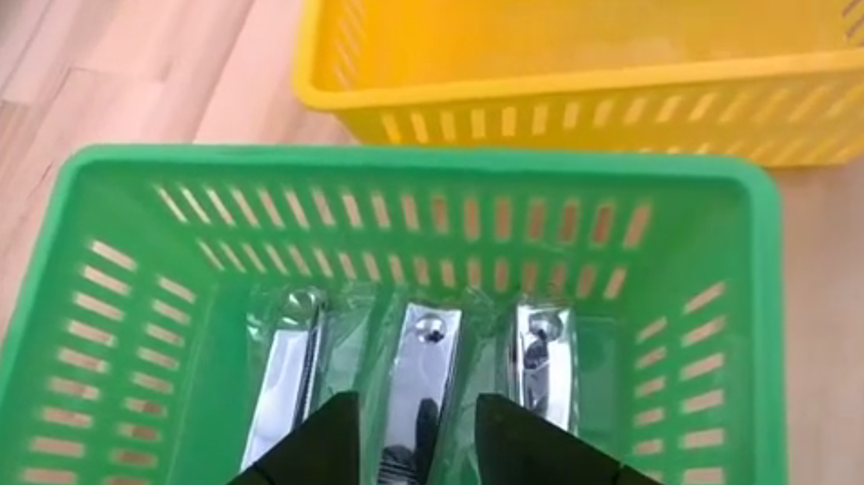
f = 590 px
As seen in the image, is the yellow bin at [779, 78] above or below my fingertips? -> The yellow bin at [779, 78] appears above the fingertips in the image.
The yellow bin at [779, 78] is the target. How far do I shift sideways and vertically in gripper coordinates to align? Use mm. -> Move 71 mm to the right and 61 mm up.
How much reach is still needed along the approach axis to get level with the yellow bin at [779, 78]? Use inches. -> Roughly 1.1 in.
